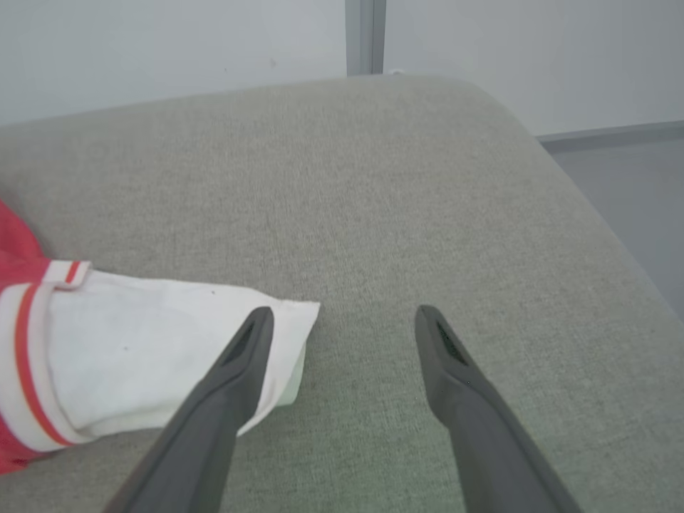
(1) Depth reading at point x=453, y=288 in mm? Format: JSON
Solution: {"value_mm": 189}
(2) how far is it point x=453, y=288 to point x=413, y=431
Give it in mm. Format: JSON
Solution: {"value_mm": 76}
(3) Which is nearer to us in this shot, point x=135, y=97 or point x=413, y=431? Format: JSON
Solution: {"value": "point x=413, y=431"}
(4) How far back from the lens is point x=408, y=95 in mm? Format: JSON
Solution: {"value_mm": 315}
(5) Quick check: how far is point x=489, y=463 from point x=135, y=97 in mm? Format: JSON
Solution: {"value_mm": 534}
